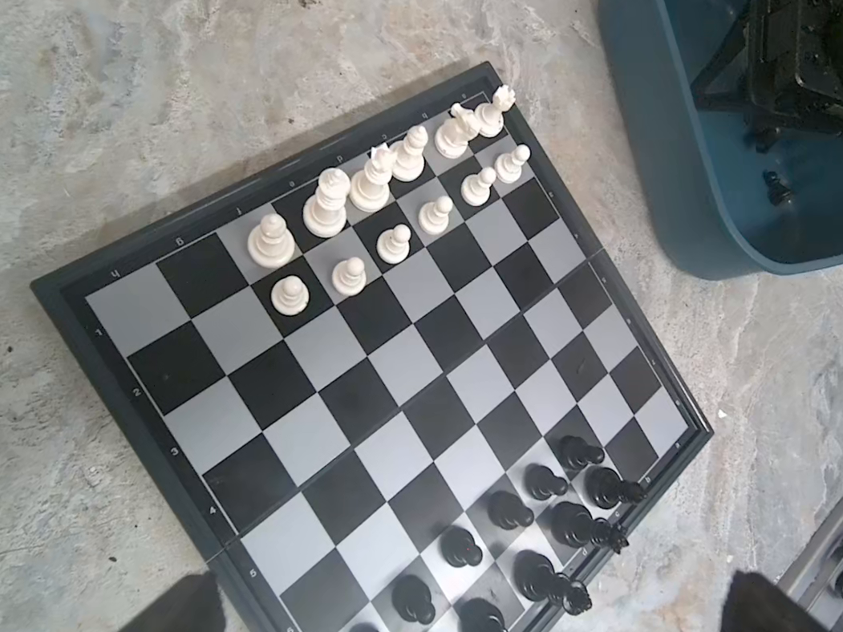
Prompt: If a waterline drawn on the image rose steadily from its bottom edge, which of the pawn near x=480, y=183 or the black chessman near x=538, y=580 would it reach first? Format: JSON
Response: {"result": "the black chessman"}

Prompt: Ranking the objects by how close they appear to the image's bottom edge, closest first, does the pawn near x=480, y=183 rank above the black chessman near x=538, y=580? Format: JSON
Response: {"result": "no"}

